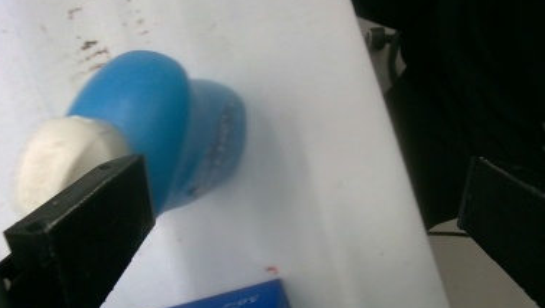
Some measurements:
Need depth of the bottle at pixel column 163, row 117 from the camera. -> 129 millimeters.
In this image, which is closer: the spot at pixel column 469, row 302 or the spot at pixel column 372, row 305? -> The spot at pixel column 372, row 305.
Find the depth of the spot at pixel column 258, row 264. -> 293 millimeters.
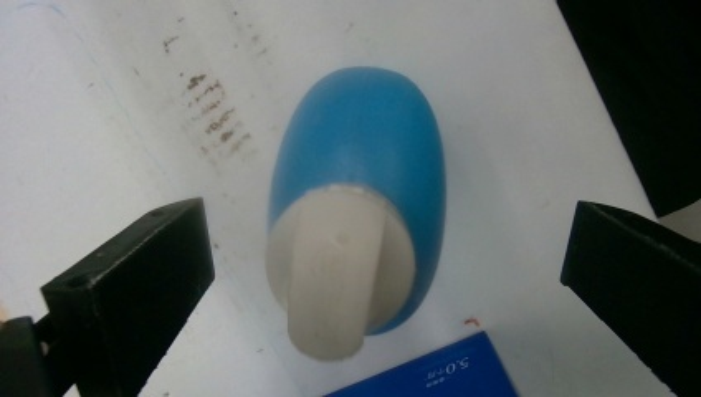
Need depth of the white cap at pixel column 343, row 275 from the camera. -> 69 millimeters.
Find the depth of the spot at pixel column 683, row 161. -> 241 millimeters.
